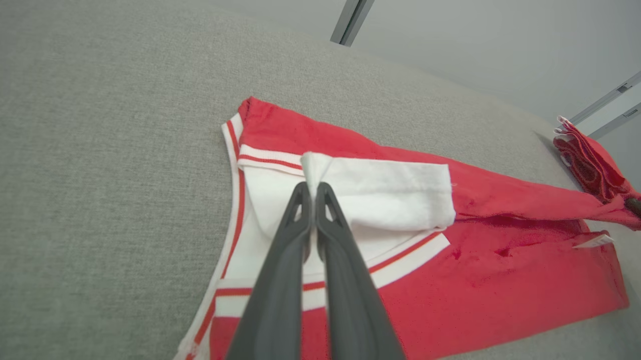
what is distance of pixel <60, 44> to the camera
Measure in m.
0.189
What's the depth to pixel <126, 319> in m?
0.113
Next, the distance between pixel <232, 176> and pixel <126, 319>. Measure in m.
0.095
How far away from the viewer does pixel <232, 176> sit in m?
0.172
Give the depth of pixel <131, 216> relative to the camera. Measure in m.
0.137
What depth does the camera see pixel <120, 214> at in m?
0.136
Length of the straight line joining pixel <528, 200> and pixel <131, 216> in m?
0.319
